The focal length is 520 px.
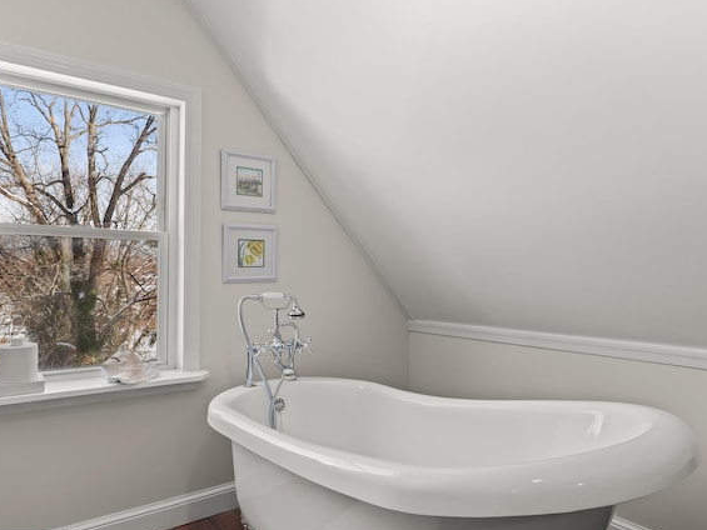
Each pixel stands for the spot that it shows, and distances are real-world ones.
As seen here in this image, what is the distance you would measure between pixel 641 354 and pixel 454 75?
1.33 meters

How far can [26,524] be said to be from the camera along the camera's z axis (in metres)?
1.96

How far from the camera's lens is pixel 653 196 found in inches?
62.9

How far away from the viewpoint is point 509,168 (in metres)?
1.88

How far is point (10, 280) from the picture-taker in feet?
6.71

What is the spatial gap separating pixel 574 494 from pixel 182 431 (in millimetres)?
1721

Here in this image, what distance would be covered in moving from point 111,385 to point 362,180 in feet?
4.53

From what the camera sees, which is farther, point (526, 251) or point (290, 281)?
point (290, 281)

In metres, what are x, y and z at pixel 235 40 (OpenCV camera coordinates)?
(-0.52, -1.00, 2.35)

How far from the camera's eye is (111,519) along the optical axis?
83.6 inches

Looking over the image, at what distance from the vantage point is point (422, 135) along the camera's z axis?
6.65ft

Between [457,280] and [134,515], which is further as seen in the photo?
[457,280]

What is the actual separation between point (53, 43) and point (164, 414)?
154 cm

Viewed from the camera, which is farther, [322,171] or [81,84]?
[322,171]

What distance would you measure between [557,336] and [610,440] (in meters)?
0.80

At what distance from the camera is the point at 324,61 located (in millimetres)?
2076

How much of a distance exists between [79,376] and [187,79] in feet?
4.42

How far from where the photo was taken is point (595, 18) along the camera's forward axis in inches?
51.9

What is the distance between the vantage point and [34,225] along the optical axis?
207 centimetres

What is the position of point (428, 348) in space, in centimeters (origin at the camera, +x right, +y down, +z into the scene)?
(44, 49, 306)

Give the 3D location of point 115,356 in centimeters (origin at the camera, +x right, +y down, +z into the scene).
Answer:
(-100, 39, 223)
